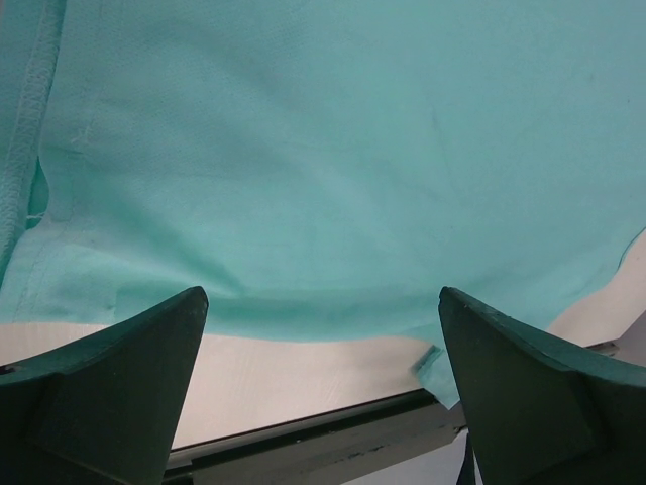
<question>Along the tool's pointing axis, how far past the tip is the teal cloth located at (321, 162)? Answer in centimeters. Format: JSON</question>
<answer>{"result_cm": 9}</answer>
